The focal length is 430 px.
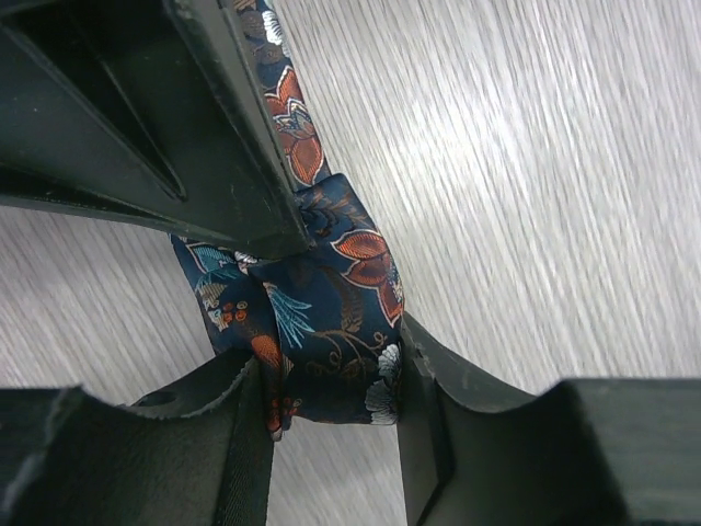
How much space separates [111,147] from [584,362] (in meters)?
0.173

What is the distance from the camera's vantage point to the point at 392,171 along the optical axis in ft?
0.493

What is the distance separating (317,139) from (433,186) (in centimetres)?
4.5

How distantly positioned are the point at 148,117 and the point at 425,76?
0.097 m

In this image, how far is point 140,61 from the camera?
0.235 feet

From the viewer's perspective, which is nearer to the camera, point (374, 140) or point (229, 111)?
point (229, 111)

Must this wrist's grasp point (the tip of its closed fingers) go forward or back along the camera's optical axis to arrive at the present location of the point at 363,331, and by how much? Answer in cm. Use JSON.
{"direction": "back", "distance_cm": 3.1}

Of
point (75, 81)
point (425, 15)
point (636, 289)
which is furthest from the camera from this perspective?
point (636, 289)

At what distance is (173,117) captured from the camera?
8.1cm

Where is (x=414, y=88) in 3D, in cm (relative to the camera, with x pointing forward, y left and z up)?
(14.5, -2.1, 6.0)

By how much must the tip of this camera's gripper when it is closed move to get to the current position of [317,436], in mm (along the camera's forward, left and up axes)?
(19, 10, -49)

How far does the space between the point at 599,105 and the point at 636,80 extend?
1.5 cm

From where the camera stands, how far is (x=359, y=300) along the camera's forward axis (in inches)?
4.69

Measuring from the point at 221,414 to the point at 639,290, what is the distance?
16.5cm

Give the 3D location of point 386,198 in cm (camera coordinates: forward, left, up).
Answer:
(15.2, -1.2, 2.3)

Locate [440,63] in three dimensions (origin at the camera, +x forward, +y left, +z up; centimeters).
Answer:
(14.4, -3.0, 6.8)

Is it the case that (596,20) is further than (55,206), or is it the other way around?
(596,20)

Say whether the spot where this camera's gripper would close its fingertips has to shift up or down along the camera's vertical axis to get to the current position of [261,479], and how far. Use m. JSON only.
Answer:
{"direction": "down", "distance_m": 0.029}

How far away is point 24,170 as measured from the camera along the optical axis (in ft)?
0.271

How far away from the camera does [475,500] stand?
0.203 feet

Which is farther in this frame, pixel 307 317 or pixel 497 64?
pixel 497 64

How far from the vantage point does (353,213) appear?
0.421ft

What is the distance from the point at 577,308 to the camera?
16.3cm

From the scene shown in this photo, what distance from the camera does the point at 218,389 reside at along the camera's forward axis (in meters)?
0.080

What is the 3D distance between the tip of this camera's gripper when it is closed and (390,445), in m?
0.060

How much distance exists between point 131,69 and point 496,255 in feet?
0.421

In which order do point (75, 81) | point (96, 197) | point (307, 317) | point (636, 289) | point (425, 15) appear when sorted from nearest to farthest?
point (75, 81)
point (96, 197)
point (307, 317)
point (425, 15)
point (636, 289)
